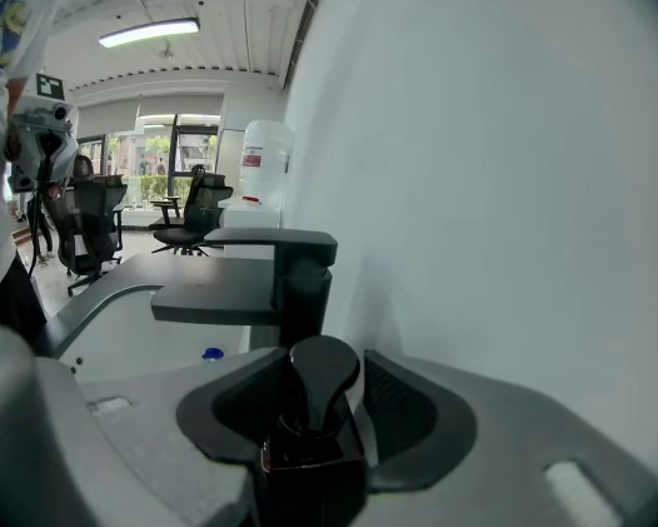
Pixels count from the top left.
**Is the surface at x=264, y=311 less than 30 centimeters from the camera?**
Yep.

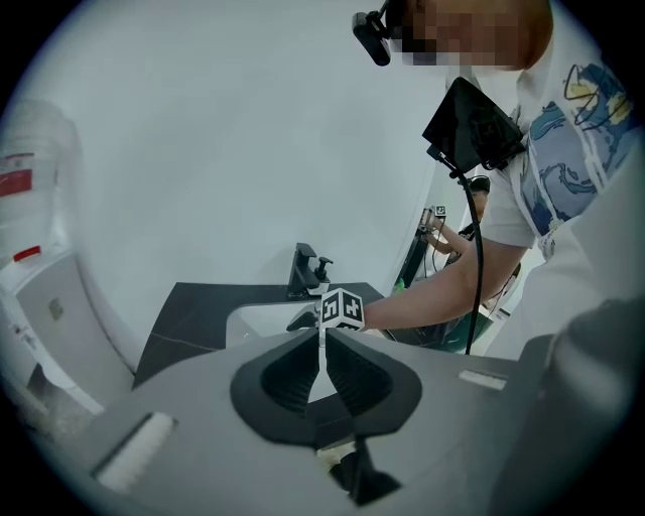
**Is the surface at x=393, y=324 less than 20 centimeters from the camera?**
Nope.

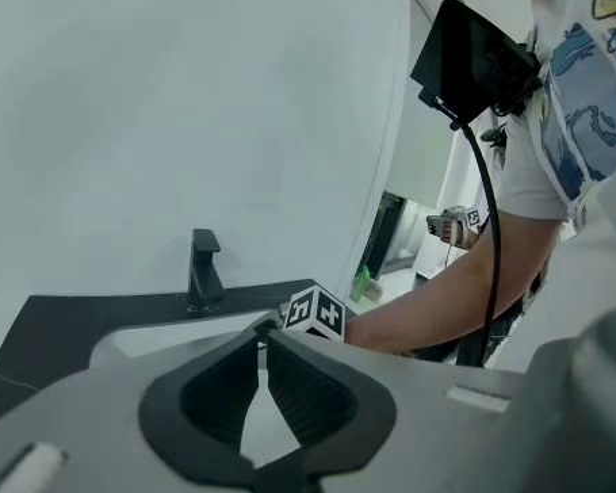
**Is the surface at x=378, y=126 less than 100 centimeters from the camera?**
Yep.

